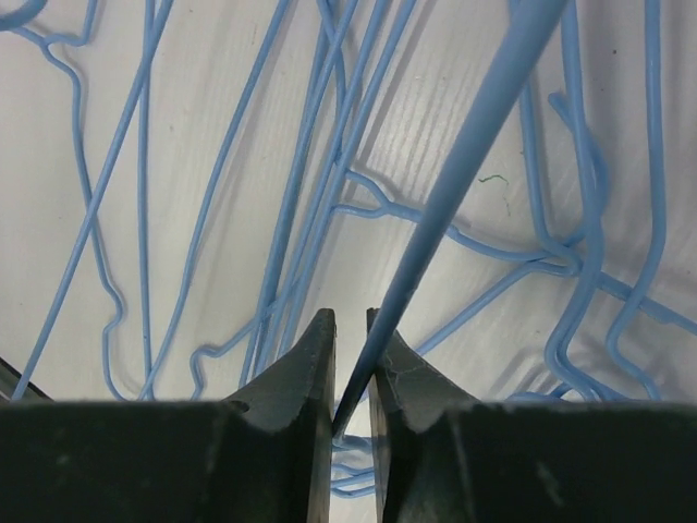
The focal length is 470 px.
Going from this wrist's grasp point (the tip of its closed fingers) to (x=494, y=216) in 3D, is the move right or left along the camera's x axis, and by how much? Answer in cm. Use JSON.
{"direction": "right", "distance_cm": 5.5}

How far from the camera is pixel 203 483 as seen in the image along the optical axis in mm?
35

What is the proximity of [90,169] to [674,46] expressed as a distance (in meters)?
0.295

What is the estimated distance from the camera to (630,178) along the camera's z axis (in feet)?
0.510

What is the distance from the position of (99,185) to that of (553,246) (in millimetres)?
258

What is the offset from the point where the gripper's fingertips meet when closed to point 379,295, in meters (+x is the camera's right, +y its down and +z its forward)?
(0.013, -0.002, 0.066)

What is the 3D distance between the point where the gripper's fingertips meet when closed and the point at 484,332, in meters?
0.073

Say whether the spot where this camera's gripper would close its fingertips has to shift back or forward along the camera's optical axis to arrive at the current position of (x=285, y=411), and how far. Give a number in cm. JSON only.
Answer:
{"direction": "back", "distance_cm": 7.8}

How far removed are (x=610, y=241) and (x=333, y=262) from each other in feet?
0.377

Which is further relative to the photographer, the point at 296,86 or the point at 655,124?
the point at 296,86

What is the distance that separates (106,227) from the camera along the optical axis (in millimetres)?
296

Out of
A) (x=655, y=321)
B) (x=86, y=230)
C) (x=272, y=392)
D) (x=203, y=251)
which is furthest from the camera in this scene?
(x=86, y=230)

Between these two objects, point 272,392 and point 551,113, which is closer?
point 272,392

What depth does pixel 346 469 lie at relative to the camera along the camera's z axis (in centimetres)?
25.6

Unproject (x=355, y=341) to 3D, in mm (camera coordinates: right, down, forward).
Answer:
(4, 39, 229)

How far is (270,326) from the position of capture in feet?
0.828

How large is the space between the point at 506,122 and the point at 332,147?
0.241 ft

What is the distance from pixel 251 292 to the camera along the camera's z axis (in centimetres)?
25.2

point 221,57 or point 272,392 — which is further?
point 221,57

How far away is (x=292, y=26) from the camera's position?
0.650ft

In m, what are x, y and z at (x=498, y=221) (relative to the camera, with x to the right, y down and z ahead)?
(0.058, -0.015, 0.180)

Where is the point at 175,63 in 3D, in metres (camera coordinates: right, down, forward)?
(-0.085, -0.098, 0.234)

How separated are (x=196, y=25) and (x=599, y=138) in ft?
0.598

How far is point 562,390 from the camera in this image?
18.6 centimetres

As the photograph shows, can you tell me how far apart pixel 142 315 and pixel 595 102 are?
27.6cm

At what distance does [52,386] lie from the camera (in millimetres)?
387

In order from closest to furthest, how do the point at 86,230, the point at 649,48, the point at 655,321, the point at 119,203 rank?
the point at 649,48
the point at 655,321
the point at 119,203
the point at 86,230
